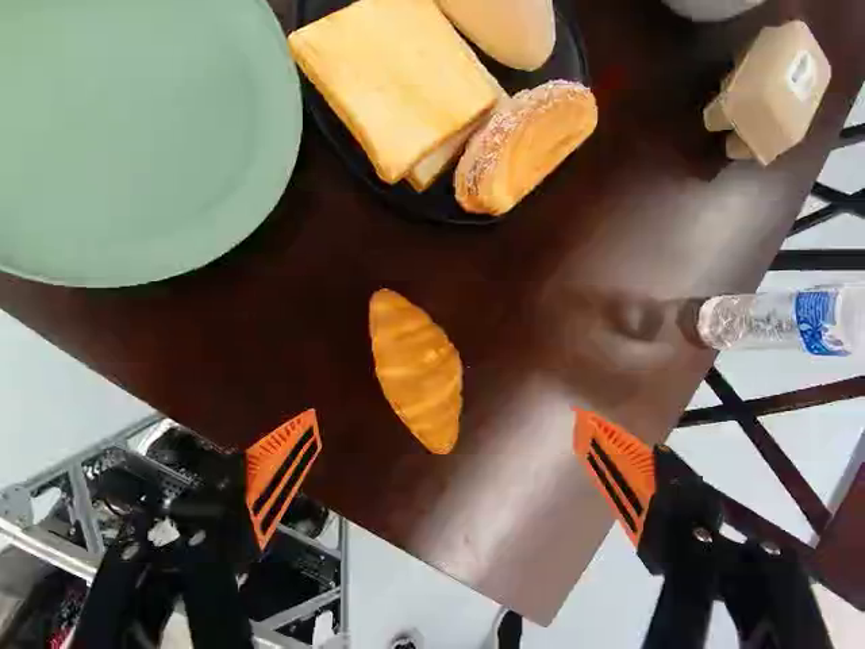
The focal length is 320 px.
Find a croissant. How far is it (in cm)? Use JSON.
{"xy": [416, 372], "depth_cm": 24.2}
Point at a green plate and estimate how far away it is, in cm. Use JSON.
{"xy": [135, 135], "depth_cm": 21.6}
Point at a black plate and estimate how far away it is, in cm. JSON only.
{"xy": [391, 192], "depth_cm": 26.1}
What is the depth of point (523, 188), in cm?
24.9
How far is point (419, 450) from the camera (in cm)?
29.2
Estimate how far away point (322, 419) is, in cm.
26.7
